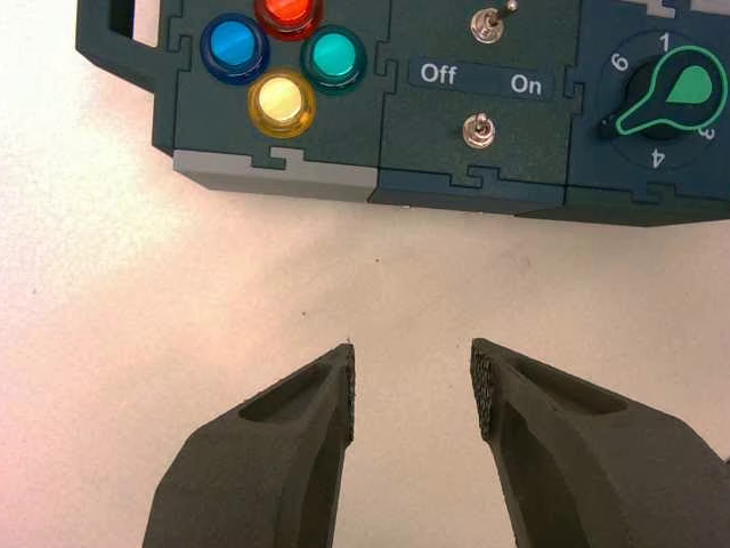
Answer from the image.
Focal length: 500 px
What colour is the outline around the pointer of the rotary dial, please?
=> Green
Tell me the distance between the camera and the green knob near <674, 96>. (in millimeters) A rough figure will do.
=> 239 millimetres
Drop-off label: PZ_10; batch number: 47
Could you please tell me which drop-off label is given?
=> PZ_10
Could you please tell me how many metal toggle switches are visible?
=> Two
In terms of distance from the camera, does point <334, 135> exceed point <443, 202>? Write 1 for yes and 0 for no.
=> 0
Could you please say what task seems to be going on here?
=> A gripper seems to be positioned near a control panel, perhaps to operate its controls.
